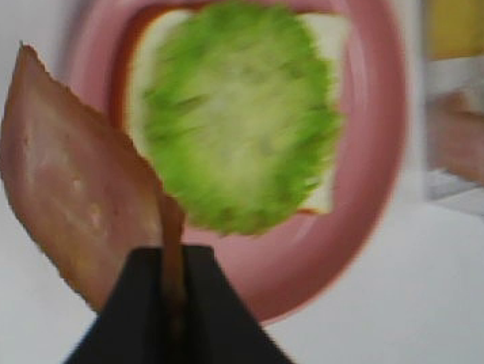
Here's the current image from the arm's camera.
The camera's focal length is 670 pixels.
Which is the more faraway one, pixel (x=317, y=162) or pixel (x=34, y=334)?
pixel (x=317, y=162)
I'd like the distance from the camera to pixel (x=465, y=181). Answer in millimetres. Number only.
440
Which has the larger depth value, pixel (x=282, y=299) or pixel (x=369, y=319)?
pixel (x=369, y=319)
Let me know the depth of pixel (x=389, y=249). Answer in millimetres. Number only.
450
